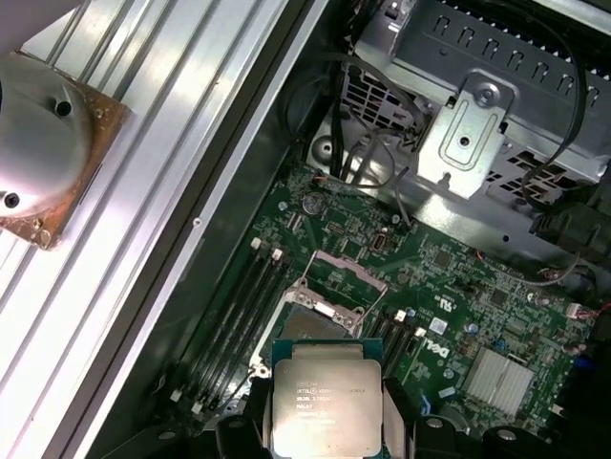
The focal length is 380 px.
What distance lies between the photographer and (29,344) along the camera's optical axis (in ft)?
1.16

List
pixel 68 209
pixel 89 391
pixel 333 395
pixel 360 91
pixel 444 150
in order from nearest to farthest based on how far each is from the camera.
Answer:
pixel 333 395, pixel 89 391, pixel 444 150, pixel 360 91, pixel 68 209

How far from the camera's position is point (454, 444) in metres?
0.10

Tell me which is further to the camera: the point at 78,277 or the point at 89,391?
the point at 78,277

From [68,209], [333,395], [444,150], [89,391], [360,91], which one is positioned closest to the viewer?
[333,395]

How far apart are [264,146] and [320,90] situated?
0.380 feet

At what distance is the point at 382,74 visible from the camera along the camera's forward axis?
0.24m

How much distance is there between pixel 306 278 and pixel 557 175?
20.8 centimetres

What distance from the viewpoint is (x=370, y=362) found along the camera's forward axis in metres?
0.14

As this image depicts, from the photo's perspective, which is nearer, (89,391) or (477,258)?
(89,391)

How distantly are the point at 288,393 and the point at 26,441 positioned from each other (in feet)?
1.15

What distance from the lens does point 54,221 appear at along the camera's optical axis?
352mm

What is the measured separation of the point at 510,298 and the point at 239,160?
0.27 metres

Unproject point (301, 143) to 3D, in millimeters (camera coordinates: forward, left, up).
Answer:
(317, 4, 76)

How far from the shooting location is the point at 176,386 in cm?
32.5

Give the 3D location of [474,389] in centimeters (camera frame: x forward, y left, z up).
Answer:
(31.3, -14.1, -13.0)

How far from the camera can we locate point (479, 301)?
32.8cm

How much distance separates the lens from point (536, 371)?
1.053 feet

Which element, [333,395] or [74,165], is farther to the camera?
[74,165]

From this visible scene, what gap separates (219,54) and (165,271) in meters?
0.27

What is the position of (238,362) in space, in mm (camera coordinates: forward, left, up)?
(326, 59, -111)

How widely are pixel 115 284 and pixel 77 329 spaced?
55 mm

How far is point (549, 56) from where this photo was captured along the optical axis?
0.26 m
